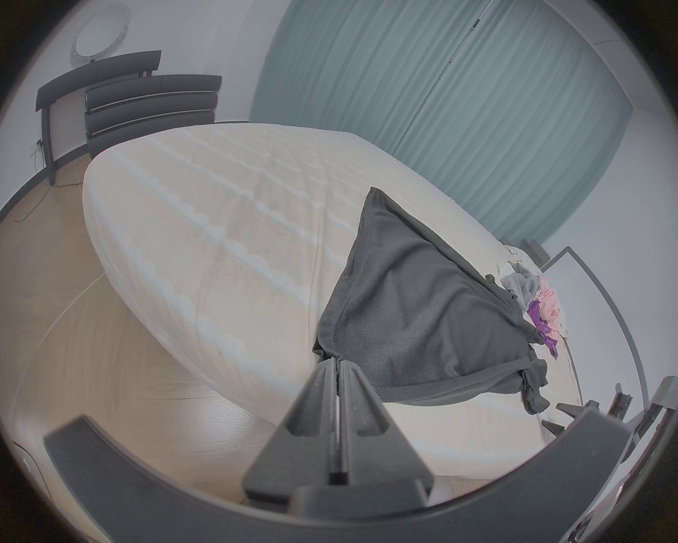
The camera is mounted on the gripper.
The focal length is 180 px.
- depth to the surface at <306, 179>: 0.33m.
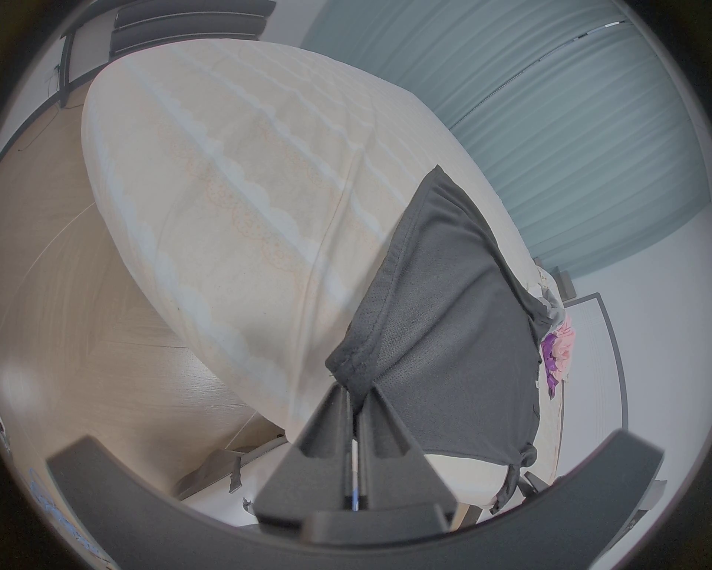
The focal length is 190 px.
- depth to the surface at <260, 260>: 0.11m.
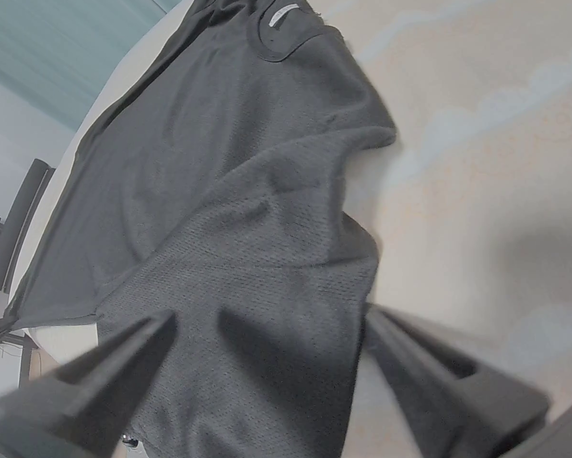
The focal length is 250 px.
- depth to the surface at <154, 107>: 0.25m.
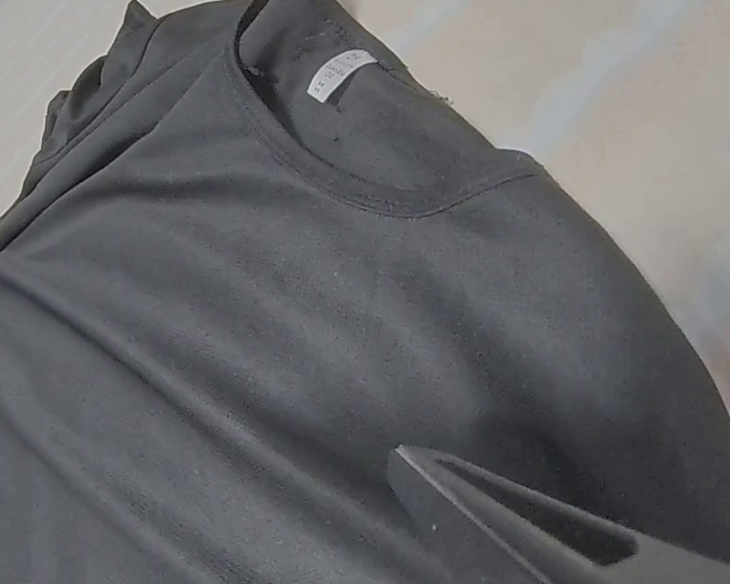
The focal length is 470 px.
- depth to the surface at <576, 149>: 0.16m.
